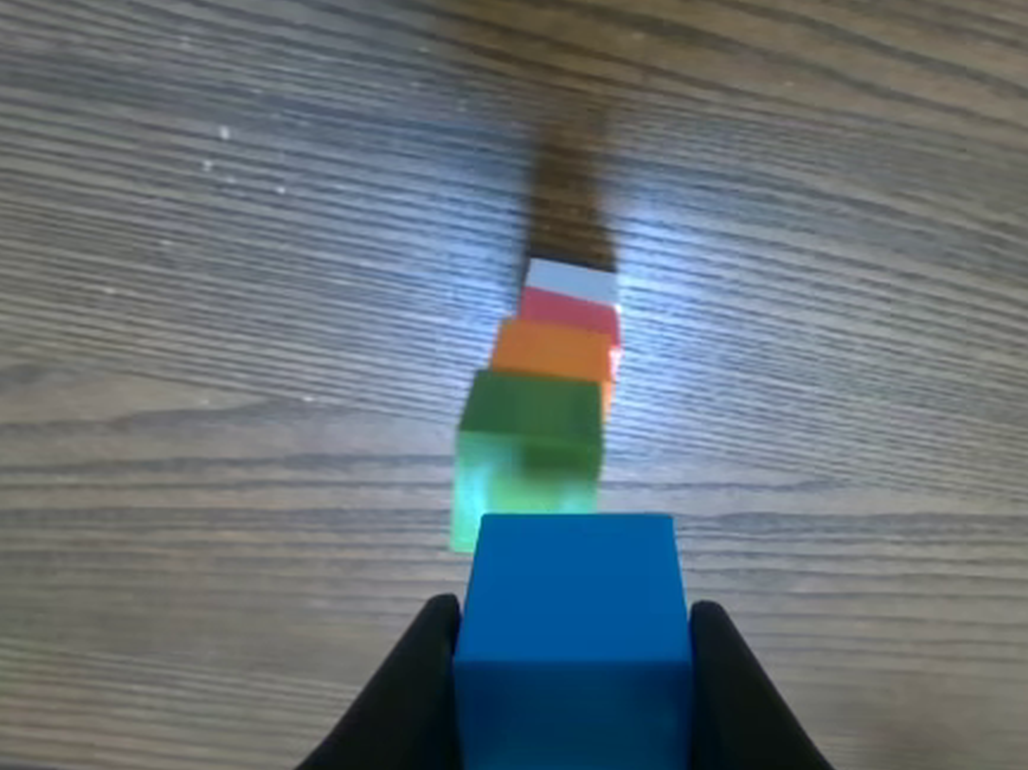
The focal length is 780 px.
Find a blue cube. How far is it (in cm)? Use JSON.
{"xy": [574, 647], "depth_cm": 8.5}
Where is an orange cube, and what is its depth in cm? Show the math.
Pixel: (543, 349)
Opposite edges: (496, 348), (611, 376)
Size in the image = sqrt((611 - 496)^2 + (376 - 348)^2) = 118 px
Real size: about 2.5 cm
Depth = focal length * real size / size in the image = 780 * 2.5 / 118 = 16.5 cm
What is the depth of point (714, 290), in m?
0.230
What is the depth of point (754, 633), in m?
0.289
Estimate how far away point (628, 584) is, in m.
0.095
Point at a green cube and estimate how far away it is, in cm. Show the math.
Pixel: (531, 420)
Opposite edges: (455, 459), (600, 467)
Size in the image = sqrt((600 - 455)^2 + (467 - 459)^2) = 145 px
Real size: about 2.7 cm
Depth = focal length * real size / size in the image = 780 * 2.7 / 145 = 14.5 cm
